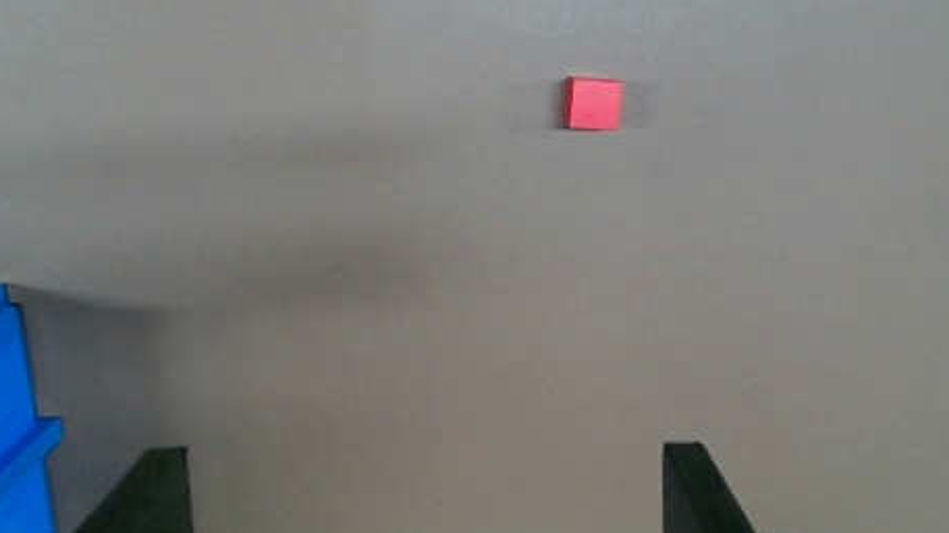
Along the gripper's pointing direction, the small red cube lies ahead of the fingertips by 43 cm.
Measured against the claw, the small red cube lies right.
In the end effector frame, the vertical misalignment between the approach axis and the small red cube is 6 cm up.
